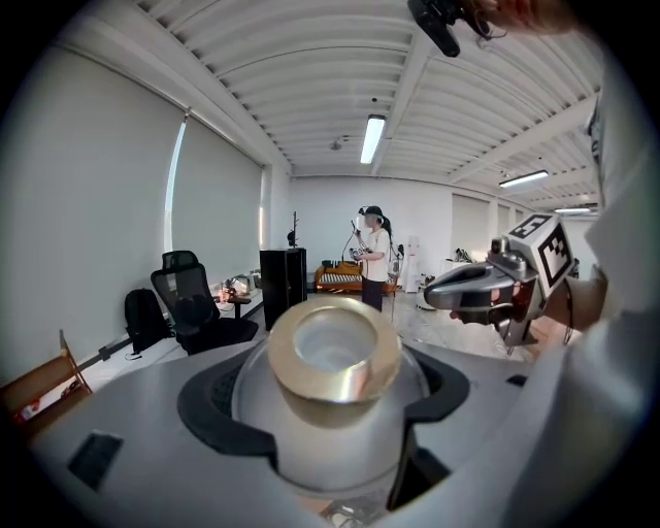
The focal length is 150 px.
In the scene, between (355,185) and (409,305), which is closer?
(409,305)

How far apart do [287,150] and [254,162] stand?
760 mm

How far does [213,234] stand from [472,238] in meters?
6.00

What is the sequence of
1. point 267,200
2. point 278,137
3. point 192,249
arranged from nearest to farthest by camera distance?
point 192,249 < point 278,137 < point 267,200

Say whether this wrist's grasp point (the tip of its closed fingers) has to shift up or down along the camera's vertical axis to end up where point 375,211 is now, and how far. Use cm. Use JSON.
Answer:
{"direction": "up", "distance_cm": 68.2}

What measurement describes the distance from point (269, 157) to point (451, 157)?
366.8 cm

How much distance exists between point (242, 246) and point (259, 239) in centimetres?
54.2

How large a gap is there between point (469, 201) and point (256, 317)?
19.781 feet

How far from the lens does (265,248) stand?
3010 mm

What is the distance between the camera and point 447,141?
76.22 inches

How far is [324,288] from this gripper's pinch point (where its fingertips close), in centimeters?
346.3

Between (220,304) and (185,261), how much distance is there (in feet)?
2.84

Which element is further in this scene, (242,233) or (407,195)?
(407,195)

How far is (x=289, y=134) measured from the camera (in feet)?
7.25

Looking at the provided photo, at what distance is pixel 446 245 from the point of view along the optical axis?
3662 mm

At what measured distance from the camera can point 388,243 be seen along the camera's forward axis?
1747 millimetres

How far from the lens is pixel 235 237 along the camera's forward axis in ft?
7.28

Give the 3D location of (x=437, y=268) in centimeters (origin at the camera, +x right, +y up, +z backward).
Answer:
(292.3, -9.7, -376.1)

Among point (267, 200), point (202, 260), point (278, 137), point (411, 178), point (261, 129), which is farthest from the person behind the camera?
point (411, 178)

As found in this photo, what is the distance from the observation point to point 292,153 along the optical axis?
9.412ft

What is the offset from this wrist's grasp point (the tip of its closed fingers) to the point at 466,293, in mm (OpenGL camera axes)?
(149, 21, -35)

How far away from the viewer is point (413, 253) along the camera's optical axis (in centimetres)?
365.4

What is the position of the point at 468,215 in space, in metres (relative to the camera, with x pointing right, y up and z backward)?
(4.004, 1.450, -3.533)

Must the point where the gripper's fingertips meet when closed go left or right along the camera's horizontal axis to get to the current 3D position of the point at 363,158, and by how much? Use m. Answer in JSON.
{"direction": "right", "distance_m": 0.564}

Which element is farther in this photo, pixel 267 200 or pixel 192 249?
pixel 267 200

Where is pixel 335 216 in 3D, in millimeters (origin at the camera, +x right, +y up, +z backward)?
(141, 1232, -3815)

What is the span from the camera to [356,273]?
12.413 feet
